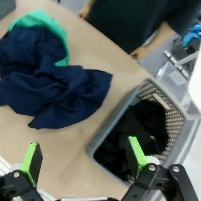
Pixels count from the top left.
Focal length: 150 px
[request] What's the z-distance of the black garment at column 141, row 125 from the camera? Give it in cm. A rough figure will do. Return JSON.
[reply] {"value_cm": 40}
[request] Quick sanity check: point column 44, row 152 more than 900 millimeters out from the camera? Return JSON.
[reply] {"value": false}
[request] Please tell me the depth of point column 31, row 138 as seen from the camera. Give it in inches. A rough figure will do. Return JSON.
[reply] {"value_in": 17}
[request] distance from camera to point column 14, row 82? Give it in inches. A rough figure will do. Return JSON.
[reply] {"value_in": 14}
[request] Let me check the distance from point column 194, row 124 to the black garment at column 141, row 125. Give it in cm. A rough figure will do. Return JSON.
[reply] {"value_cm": 185}
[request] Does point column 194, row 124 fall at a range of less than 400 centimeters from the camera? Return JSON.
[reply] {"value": true}
